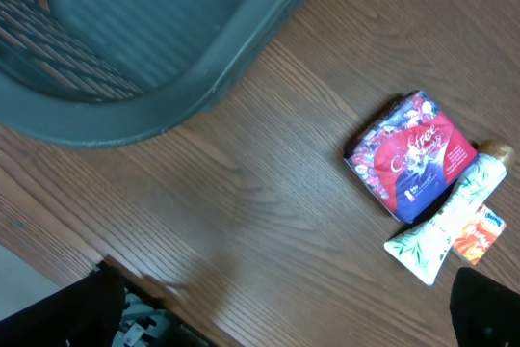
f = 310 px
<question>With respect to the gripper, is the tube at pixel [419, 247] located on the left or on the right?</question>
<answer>Easy: right.</answer>
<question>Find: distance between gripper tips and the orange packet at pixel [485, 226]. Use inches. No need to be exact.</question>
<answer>Close to 17 inches.</answer>
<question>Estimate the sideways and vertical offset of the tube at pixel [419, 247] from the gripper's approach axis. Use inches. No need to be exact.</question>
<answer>In gripper coordinates, pointing the fingers straight at the tube at pixel [419, 247] calls for a shift of 7 inches to the right and 7 inches down.</answer>
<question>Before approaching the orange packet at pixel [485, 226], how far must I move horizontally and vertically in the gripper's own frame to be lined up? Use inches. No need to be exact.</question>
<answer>The gripper should go 11 inches to the right and 7 inches down.</answer>
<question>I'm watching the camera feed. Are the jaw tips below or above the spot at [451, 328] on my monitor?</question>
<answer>In the picture, the jaw tips are above the spot at [451, 328].</answer>
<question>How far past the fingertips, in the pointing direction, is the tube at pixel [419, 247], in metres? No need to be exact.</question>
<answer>Close to 0.25 metres.</answer>
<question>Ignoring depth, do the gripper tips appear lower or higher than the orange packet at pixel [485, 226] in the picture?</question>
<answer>In the picture, the gripper tips appear lower than the orange packet at pixel [485, 226].</answer>
